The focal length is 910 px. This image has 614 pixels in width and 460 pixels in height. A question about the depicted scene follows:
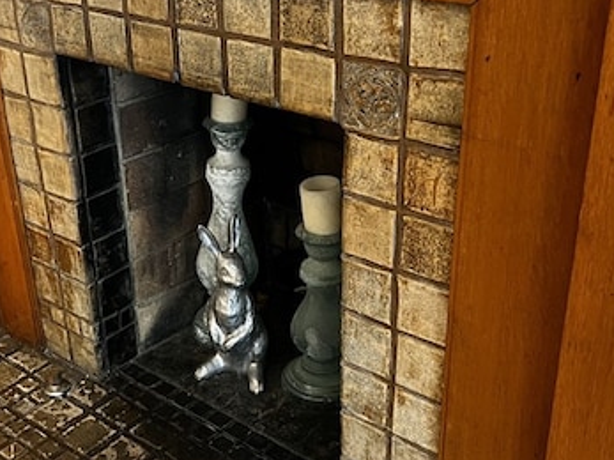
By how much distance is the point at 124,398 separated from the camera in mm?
1914

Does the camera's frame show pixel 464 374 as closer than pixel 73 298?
Yes

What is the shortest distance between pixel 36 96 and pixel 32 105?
28mm

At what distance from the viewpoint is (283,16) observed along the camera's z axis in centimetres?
129

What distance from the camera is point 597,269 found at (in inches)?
42.2

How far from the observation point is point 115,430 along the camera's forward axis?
1.82m

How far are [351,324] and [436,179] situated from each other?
31 centimetres

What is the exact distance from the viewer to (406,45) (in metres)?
1.18

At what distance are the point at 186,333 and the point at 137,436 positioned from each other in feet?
1.25

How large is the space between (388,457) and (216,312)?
1.85 ft

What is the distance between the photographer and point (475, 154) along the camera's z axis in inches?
46.1

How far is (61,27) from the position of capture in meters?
1.62

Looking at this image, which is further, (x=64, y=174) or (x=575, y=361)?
(x=64, y=174)

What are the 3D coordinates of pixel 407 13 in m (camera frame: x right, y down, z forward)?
(0.13, -0.27, 1.16)

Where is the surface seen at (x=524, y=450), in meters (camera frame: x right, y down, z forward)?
(0.30, 0.30, 1.29)

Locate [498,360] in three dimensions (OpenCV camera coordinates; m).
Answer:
(0.26, 0.18, 1.26)

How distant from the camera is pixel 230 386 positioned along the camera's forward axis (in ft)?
6.40

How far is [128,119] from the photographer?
6.08 ft

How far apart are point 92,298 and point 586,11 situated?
1223 millimetres

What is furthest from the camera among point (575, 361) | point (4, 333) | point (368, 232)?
point (4, 333)

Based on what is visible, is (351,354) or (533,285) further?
(351,354)

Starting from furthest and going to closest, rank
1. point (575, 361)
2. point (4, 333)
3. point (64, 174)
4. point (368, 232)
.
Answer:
1. point (4, 333)
2. point (64, 174)
3. point (368, 232)
4. point (575, 361)

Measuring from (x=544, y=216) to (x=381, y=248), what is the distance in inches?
10.5
